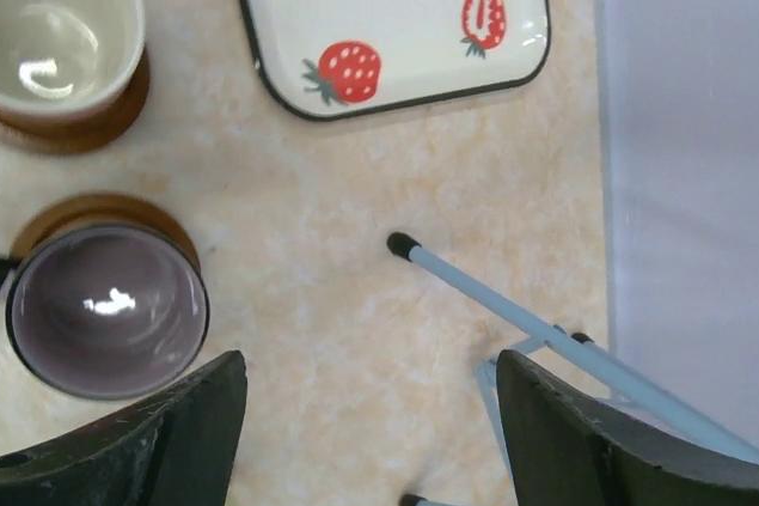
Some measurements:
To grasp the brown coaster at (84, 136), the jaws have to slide left.
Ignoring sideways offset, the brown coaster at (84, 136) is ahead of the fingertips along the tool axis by 19cm.
